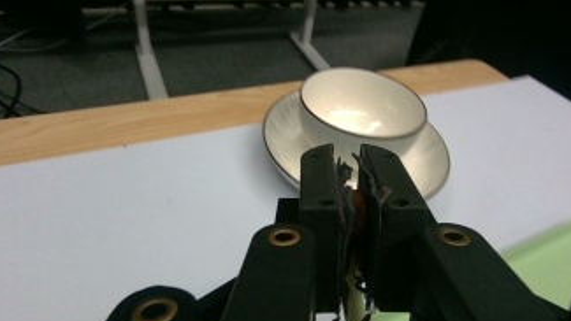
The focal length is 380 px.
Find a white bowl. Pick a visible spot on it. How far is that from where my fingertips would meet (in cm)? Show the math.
Where the fingertips would meet: at (345, 171), depth ≈ 11.2 cm
White bowl: at (361, 107), depth ≈ 38.5 cm
Forward = object depth − fingertip depth = 38.5 − 11.2 = 27.3 cm
Right of the fingertips ≈ 4.0 cm
Down from the fingertips ≈ -6.0 cm
Straight-line distance = √(forward² + right² + down²) = √(27.3² + 4.0² + (-6.0)²) = 28.2 cm
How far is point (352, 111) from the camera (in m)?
0.385
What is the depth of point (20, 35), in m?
1.642
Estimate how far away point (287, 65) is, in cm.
182.7
